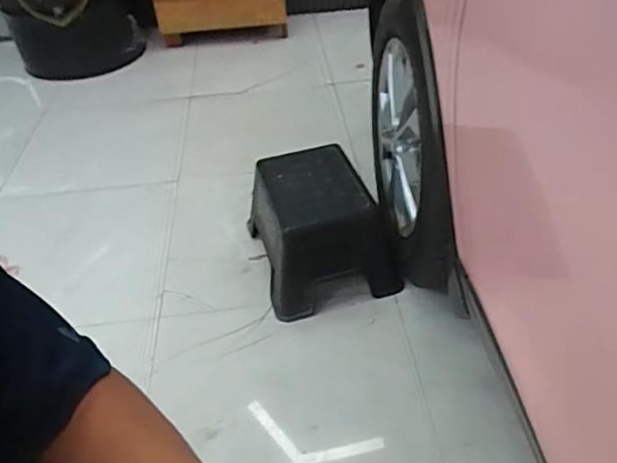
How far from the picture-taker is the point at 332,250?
142.7 centimetres

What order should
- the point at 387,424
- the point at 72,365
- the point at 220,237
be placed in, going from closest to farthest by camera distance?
the point at 72,365
the point at 387,424
the point at 220,237

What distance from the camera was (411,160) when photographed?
1.338 metres

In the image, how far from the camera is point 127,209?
1.938m

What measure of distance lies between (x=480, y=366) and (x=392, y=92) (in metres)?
0.716

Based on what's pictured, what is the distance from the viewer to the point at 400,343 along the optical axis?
1342 mm

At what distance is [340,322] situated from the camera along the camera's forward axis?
139.2cm

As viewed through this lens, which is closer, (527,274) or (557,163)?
(557,163)

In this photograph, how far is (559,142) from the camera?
1.254 metres

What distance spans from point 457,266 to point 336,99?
6.266 feet

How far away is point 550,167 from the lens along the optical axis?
4.358ft

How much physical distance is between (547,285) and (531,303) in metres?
0.082

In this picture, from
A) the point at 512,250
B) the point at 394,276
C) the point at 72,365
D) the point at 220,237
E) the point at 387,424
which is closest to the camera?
the point at 72,365

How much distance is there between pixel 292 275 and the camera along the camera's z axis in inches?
57.58

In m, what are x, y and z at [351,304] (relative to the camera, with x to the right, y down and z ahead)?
(0.110, 0.187, 1.412)

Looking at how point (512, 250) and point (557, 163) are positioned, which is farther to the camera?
point (512, 250)

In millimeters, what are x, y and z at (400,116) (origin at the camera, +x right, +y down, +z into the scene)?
(231, -290, 1385)

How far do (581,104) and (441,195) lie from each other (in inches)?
15.75

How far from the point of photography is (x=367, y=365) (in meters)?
1.322

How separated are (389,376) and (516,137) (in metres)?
0.653

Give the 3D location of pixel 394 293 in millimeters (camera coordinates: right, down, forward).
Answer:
(222, 159, 1411)

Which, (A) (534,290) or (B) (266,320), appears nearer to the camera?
(B) (266,320)

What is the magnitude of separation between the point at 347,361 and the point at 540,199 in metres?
0.653
